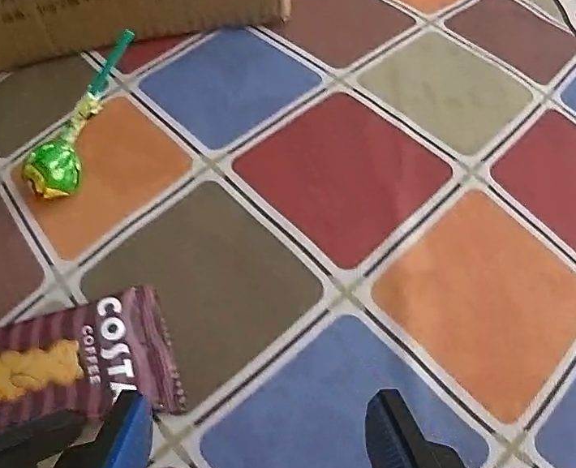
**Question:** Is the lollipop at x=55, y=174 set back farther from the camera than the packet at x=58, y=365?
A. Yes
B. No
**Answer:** A.

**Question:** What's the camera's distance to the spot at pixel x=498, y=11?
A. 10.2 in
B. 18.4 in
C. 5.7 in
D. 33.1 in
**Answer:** A.

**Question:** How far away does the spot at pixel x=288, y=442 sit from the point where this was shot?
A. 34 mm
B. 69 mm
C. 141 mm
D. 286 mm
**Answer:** C.

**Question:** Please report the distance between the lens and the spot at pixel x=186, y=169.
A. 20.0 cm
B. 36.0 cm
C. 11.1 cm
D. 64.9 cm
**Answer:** A.

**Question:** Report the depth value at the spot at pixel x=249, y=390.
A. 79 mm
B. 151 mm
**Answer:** B.

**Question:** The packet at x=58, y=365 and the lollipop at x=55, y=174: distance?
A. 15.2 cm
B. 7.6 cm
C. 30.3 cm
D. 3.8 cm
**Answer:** B.

